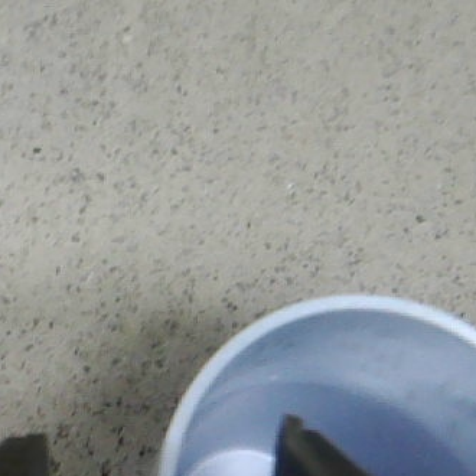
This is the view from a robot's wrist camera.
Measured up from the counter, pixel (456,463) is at 7.6 cm.
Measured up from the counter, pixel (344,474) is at 12.4 cm.
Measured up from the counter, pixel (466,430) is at 8.4 cm.
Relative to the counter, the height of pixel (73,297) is 0.0 cm.
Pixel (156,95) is 0.0 cm above the counter.
